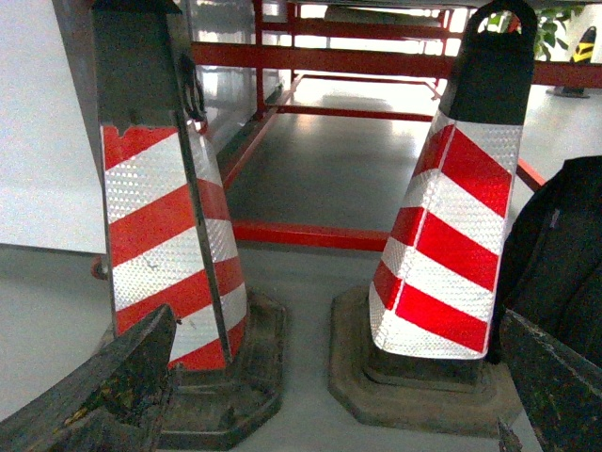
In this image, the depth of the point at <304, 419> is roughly sixty-nine centimetres.
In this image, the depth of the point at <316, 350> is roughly eighty-two centimetres.
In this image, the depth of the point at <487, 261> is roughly sixty centimetres.
